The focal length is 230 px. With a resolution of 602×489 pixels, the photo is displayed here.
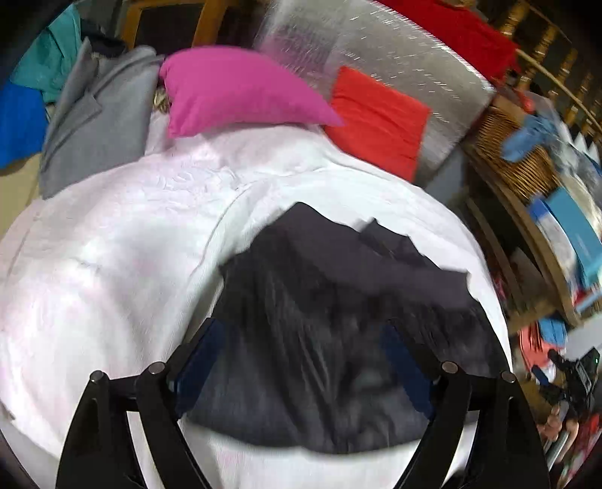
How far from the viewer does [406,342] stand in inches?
3.33

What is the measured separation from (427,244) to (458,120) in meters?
0.656

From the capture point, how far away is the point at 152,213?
302 millimetres

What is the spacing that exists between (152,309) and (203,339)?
18.9 centimetres

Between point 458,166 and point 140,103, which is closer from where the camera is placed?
point 140,103

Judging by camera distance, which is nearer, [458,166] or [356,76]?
[356,76]

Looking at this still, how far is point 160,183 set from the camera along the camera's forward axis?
35.1cm

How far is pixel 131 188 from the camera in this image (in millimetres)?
318

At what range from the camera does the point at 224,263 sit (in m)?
0.295

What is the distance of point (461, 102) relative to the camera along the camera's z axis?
0.598 meters

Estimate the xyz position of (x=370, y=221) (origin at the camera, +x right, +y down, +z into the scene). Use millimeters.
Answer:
(145, -76, 460)

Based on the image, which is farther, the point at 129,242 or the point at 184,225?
the point at 184,225

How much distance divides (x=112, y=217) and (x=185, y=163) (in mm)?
194

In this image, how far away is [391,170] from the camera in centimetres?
68.8

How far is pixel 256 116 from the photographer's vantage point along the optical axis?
328 mm

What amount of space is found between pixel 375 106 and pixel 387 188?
1.076ft

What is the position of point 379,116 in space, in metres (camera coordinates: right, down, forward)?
(0.272, -0.486, 0.651)

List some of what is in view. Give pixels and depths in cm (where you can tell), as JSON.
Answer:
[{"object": "dark charcoal-grey garment", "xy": [338, 338]}, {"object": "pale grey folded cloth", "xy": [94, 124]}, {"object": "white crinkled bedsheet", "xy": [112, 263], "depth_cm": 23.1}, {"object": "golden-brown wicker basket", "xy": [516, 161]}, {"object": "silver foil sheet", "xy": [395, 52]}, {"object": "orange-red cushion", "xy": [376, 120], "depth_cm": 65.0}]
